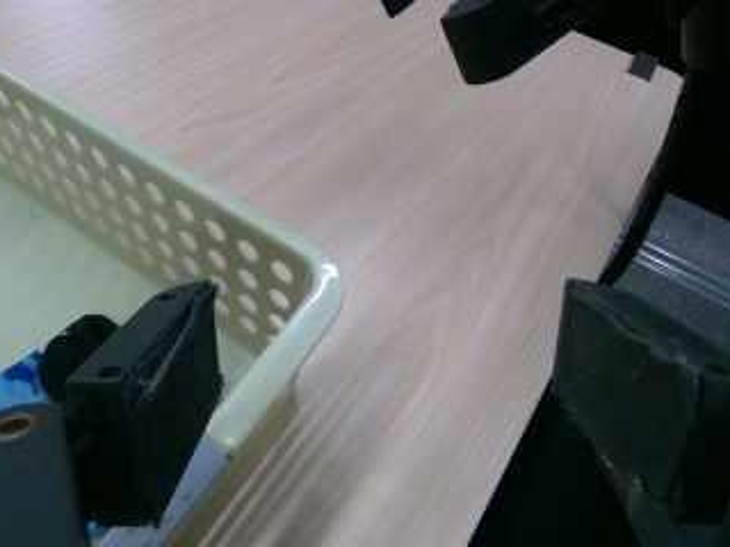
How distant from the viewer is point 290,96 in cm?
35.5

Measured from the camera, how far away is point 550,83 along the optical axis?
0.423 metres

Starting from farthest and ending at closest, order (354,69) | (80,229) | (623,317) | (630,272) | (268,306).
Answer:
(630,272)
(354,69)
(80,229)
(268,306)
(623,317)

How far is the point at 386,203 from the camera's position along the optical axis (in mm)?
301

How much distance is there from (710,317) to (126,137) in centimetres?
169.9

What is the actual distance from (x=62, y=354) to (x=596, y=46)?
0.516 meters

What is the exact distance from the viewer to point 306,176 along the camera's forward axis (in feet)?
1.002

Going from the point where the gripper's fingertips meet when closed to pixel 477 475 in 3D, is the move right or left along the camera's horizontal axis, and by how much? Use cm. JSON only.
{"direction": "right", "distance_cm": 4.1}

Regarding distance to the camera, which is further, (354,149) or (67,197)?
(354,149)

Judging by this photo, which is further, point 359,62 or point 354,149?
point 359,62

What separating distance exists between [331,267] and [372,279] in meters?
0.108

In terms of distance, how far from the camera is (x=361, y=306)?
0.828 feet

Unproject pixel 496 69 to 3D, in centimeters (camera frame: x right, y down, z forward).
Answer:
(3.4, -5.3, 12.9)

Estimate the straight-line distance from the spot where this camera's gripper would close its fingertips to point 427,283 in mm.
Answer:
157

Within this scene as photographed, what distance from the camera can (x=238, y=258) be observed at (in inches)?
7.13

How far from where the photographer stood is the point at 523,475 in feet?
0.875

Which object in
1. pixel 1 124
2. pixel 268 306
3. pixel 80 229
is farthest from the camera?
pixel 80 229

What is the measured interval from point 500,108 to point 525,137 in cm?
3.7

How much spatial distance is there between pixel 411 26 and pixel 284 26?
0.385 ft

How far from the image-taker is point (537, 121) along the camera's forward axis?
1.253 ft

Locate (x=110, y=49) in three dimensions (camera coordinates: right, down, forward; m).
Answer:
(-0.188, -0.166, 0.357)

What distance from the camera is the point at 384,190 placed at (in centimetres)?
30.9

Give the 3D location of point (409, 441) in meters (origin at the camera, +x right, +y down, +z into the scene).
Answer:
(0.019, 0.072, 0.213)

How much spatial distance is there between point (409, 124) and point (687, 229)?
5.608 feet

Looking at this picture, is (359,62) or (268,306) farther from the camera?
(359,62)

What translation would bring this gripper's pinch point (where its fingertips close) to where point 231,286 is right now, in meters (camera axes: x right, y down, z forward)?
(-0.059, -0.003, 0.082)

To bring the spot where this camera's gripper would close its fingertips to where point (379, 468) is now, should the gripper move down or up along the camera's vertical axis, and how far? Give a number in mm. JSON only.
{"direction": "down", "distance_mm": 73}
